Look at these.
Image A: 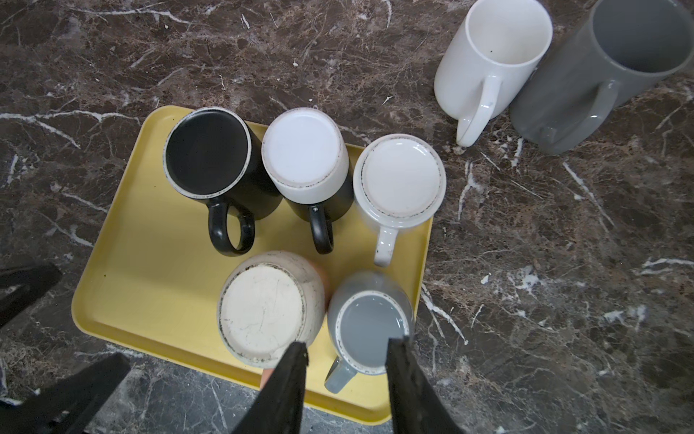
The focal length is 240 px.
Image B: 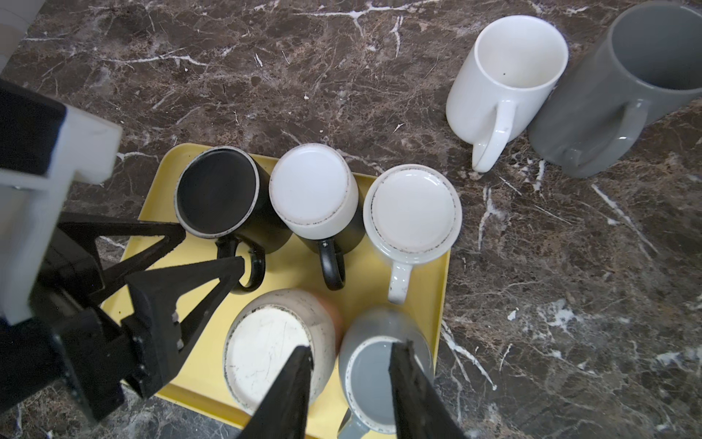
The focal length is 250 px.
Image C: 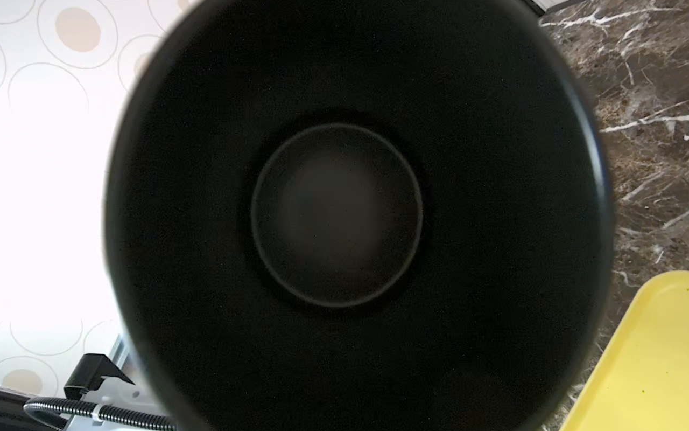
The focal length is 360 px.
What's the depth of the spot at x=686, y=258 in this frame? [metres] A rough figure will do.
0.30 meters

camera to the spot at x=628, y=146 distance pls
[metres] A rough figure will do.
0.39 meters

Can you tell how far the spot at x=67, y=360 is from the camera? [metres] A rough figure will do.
0.67 meters

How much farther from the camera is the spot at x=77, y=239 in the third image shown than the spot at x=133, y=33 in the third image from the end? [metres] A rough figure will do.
0.27 meters

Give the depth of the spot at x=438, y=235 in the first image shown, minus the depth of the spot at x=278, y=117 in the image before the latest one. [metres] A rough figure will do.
-0.06 meters

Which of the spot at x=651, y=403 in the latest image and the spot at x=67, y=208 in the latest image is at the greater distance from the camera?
The spot at x=67, y=208 in the latest image

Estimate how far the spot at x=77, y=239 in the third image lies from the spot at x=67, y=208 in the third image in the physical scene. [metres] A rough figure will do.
0.05 meters

